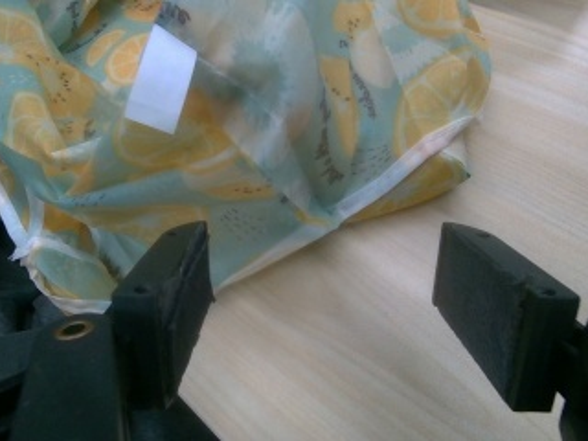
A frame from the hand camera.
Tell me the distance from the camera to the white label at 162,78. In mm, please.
approx. 87 mm

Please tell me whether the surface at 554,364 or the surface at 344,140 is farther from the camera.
the surface at 344,140

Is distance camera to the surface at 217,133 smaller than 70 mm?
no

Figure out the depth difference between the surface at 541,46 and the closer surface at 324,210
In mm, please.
approx. 41 mm

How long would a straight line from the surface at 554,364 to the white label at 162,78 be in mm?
approx. 94 mm

